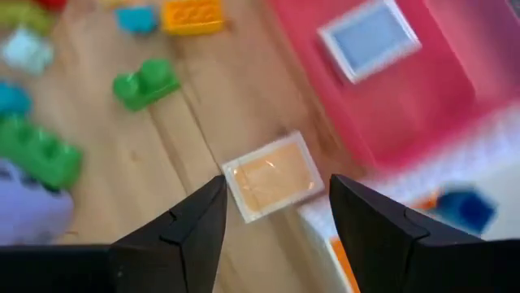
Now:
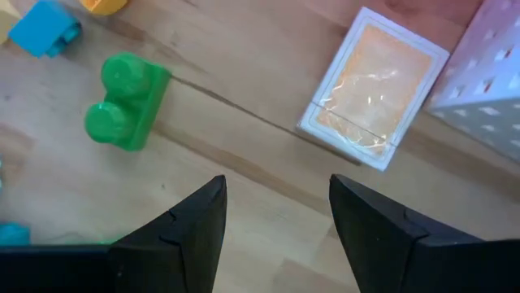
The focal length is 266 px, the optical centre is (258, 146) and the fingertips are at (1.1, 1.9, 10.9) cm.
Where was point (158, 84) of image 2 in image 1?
[167, 88]
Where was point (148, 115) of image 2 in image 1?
[151, 98]
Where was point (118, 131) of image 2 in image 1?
[129, 95]
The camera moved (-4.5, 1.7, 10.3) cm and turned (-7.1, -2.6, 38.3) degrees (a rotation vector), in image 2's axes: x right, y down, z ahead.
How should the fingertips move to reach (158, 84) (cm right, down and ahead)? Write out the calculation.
In image 1: (167, 88)
Lens distortion: small
Corrected for the turn = (167, 88) rotated by (7.1, 2.6, -38.3) degrees = (151, 122)
Shift in y = 122 - 84 = 38 px
Pixels from centre = 122 - 146 = -24 px
Depth = (focal length * move down - pixels from centre * move ahead) / shift = (266 * 1.7 - (-24) * 10.3) / 38 = (452.2 - (-247.2)) / 38 = 699.4 / 38 = 18.4 cm
Right of the camera = (x - centre x) * depth / focal length = (158 - 258) * 18.4 / 266 = -6.9 cm
Down from the camera = (y - centre y) * depth / focal length = (84 - 146) * 18.4 / 266 = -4.3 cm
Offset = (right, down, depth) - fingertips = (-6.9, -4.3, 18.4) - (1.1, 1.9, 10.9) = (-8.0, -6.2, 7.5) cm
Between the fingers? no
